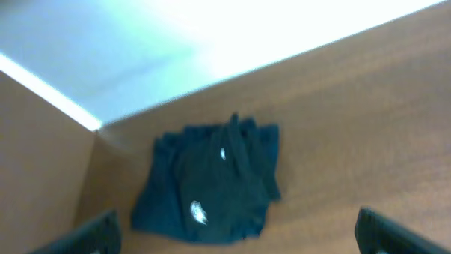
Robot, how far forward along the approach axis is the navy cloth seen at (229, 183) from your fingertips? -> 27.0cm in the pointing direction.
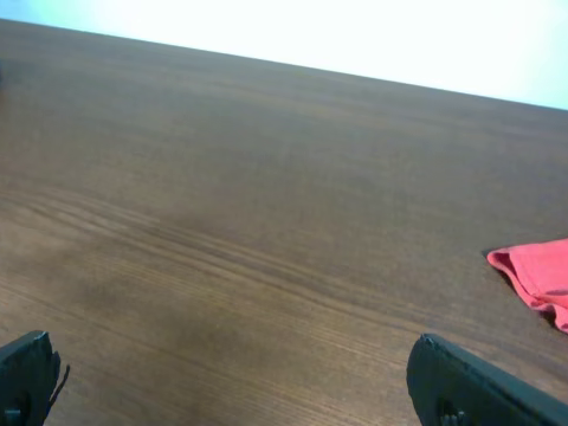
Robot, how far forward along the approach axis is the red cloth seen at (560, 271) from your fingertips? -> 17.9cm in the pointing direction.
